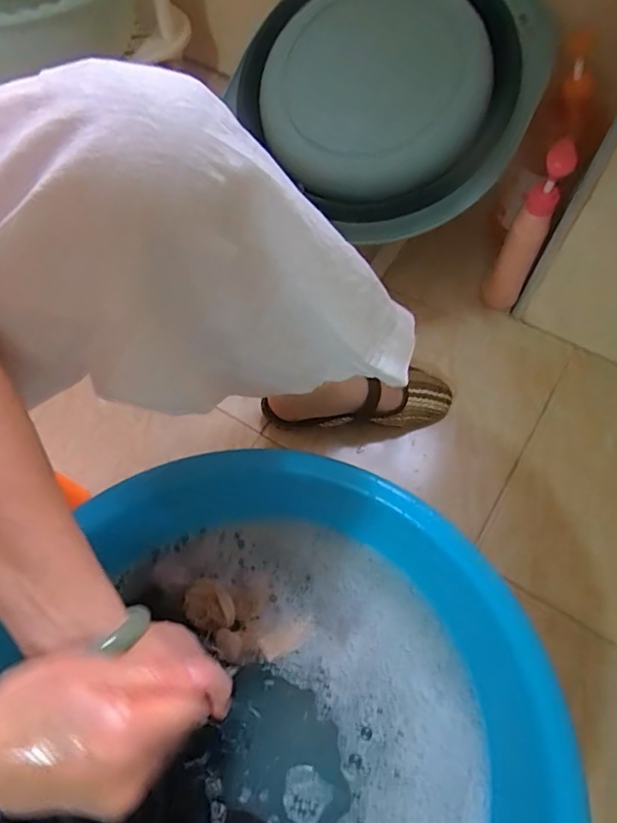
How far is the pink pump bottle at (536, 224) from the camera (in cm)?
68.7
